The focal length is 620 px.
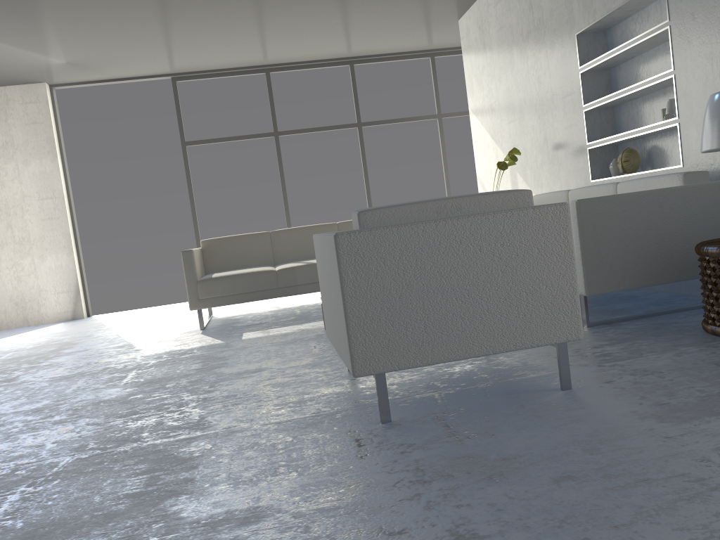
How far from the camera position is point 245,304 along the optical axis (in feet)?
19.6

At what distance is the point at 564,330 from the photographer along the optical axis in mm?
1958

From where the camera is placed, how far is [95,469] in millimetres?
1830

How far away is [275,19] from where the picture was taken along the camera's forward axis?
5.51 metres

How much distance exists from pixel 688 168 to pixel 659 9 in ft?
3.44

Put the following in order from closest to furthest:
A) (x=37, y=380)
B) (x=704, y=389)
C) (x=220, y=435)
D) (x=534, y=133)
(x=704, y=389), (x=220, y=435), (x=37, y=380), (x=534, y=133)

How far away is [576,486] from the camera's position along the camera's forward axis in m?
1.32

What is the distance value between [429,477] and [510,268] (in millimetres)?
734

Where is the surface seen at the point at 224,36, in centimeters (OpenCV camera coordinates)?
(-126, -217, 580)

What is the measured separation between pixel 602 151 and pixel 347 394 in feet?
9.31

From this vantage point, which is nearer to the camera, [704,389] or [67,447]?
[704,389]

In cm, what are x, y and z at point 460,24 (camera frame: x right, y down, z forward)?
(100, -244, 620)

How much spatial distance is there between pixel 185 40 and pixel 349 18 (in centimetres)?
153

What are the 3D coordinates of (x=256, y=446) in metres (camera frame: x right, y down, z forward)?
(-0.31, 0.52, 1.85)

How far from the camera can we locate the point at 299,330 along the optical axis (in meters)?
3.91

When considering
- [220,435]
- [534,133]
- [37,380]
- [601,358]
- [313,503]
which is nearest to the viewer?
[313,503]

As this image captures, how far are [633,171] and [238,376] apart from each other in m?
2.76

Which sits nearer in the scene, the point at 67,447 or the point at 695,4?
the point at 67,447

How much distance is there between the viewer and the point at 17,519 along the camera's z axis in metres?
1.54

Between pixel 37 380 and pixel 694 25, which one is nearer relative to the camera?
pixel 694 25

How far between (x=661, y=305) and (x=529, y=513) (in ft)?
7.54

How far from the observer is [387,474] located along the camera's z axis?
4.96 ft

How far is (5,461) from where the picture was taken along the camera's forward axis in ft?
6.63
